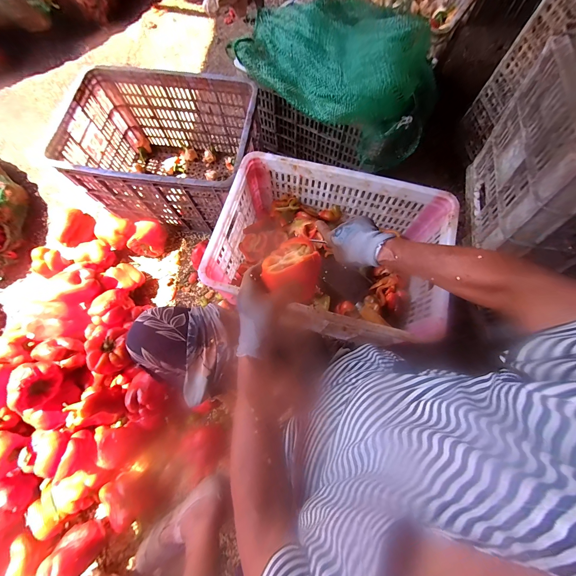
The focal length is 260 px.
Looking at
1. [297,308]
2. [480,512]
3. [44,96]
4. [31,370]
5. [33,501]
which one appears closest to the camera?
[480,512]

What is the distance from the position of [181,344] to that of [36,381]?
468mm

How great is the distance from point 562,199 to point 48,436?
1.148 meters

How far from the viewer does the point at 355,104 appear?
60.8cm

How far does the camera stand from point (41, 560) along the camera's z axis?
589 millimetres

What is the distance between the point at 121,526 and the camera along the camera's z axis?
2.064 feet

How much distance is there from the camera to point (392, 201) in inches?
25.79

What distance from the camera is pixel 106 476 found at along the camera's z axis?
2.225ft

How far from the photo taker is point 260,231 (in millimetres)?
723

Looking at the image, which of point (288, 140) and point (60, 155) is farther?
point (288, 140)

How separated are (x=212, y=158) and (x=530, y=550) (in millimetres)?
1126

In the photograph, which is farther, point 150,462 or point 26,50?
point 26,50

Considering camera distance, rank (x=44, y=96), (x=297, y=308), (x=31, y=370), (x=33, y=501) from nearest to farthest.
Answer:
(x=297, y=308)
(x=31, y=370)
(x=33, y=501)
(x=44, y=96)

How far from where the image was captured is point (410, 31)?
0.553m

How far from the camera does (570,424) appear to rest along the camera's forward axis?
0.148 m

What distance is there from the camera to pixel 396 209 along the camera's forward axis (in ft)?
2.224

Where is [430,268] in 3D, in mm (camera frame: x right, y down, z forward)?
(215, -30, 390)

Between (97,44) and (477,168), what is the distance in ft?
5.683

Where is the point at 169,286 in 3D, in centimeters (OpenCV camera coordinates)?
(-39.7, -0.5, 86.8)

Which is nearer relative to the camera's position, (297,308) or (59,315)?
(297,308)

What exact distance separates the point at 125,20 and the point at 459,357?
6.852 ft

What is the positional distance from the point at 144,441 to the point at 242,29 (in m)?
1.750

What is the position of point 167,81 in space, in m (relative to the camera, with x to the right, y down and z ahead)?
(-0.357, -0.612, 0.768)
